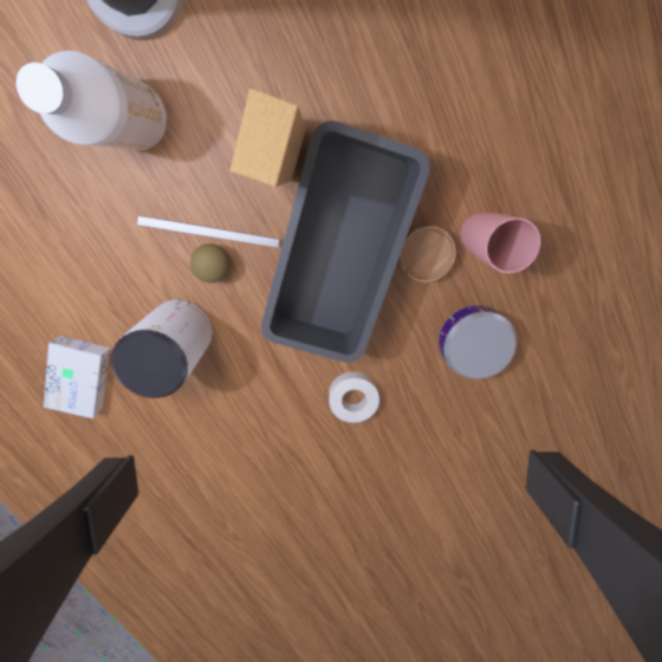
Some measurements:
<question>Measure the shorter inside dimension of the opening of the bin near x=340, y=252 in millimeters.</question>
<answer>94</answer>
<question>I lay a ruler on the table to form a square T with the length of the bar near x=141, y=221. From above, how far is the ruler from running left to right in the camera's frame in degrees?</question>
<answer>77</answer>
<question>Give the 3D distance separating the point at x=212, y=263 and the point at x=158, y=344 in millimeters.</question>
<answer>102</answer>
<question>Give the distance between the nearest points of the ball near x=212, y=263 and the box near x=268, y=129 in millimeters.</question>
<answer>90</answer>
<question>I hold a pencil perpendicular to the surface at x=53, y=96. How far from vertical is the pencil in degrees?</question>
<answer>0</answer>
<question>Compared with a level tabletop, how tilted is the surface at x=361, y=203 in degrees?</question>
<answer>0</answer>
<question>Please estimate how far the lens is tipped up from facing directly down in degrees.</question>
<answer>20</answer>
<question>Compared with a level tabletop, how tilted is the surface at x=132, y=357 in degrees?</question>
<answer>0</answer>
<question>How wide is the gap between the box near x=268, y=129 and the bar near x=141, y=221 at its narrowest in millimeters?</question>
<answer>63</answer>
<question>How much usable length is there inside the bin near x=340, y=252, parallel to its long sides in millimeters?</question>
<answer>202</answer>
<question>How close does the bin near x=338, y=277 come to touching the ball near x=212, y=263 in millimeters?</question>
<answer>51</answer>
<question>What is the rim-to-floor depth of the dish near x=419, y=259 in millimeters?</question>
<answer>17</answer>
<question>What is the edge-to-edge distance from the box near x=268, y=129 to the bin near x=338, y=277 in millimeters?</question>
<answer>11</answer>
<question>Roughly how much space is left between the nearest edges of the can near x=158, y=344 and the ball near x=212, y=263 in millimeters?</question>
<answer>37</answer>
